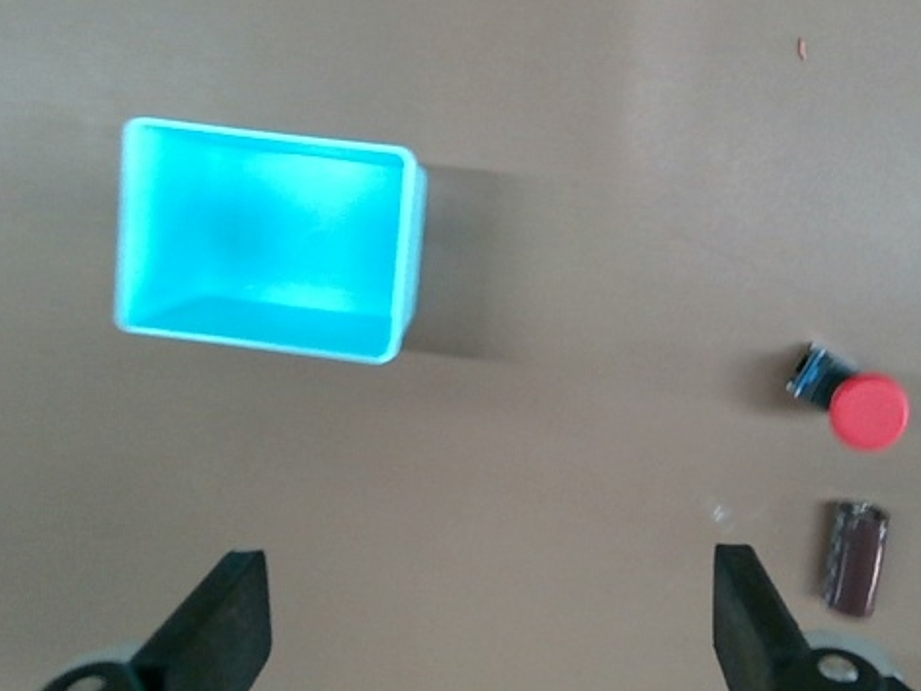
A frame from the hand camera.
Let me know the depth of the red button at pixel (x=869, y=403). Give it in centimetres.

36.4 centimetres

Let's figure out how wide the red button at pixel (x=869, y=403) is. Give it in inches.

1.5 inches

